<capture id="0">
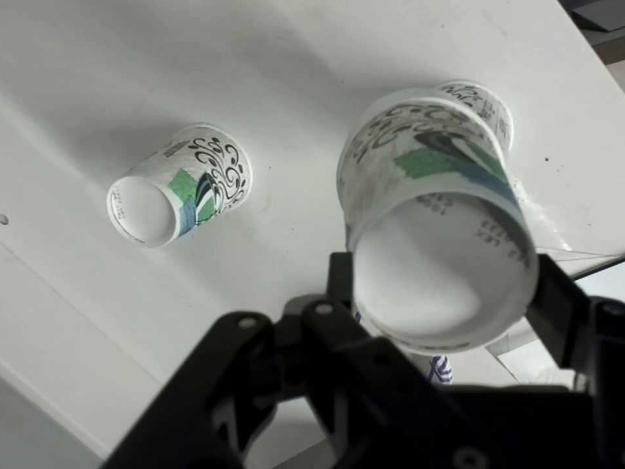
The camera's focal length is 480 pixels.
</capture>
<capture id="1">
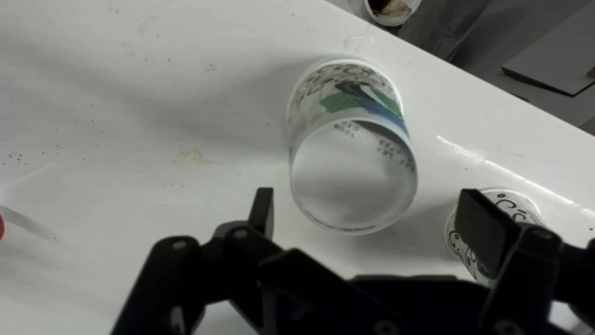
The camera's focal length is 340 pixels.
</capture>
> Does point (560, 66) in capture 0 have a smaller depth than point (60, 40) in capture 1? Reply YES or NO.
NO.
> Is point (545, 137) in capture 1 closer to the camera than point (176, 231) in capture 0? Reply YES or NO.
YES.
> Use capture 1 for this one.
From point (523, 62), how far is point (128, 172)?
52.0 centimetres.
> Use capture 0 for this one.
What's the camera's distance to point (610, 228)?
39.4 centimetres.
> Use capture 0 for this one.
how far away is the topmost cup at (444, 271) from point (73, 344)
52.6 centimetres.
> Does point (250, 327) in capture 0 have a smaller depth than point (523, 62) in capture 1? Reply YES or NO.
YES.
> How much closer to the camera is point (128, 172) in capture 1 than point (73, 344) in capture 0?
23.6 centimetres.
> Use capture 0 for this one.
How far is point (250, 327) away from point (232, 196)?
33.6 centimetres.
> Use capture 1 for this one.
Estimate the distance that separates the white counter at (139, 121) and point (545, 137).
36.0 centimetres.
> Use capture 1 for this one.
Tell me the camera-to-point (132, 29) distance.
28.3 centimetres.
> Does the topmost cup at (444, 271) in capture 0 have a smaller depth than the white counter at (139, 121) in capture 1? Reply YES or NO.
YES.
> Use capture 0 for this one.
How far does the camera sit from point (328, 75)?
40.6 centimetres.
